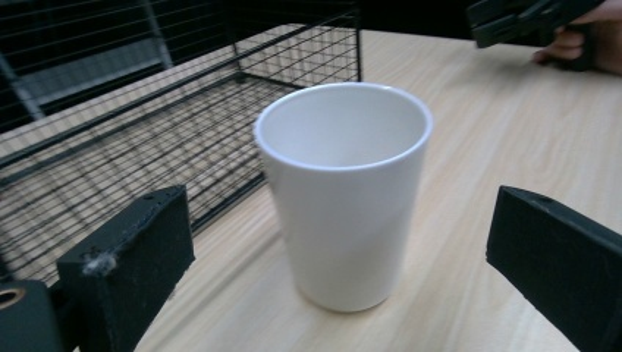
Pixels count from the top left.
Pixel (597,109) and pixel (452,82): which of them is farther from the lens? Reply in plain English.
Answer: Comparing pixel (597,109) with pixel (452,82), the object at greater depth is pixel (452,82).
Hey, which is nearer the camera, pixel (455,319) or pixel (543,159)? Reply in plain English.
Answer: Of pixel (543,159) and pixel (455,319), the one nearer the lens is pixel (455,319).
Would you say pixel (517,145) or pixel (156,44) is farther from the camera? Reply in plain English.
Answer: Of pixel (517,145) and pixel (156,44), the more distant from the viewpoint is pixel (156,44).
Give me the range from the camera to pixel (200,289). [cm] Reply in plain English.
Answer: The estimated depth of pixel (200,289) from the camera is 18.9 centimetres.
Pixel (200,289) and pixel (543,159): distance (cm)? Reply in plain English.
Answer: distance from pixel (200,289) to pixel (543,159) is roughly 27.8 centimetres
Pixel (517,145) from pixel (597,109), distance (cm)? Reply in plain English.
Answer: The distance separating pixel (517,145) and pixel (597,109) is roughly 11.5 centimetres.
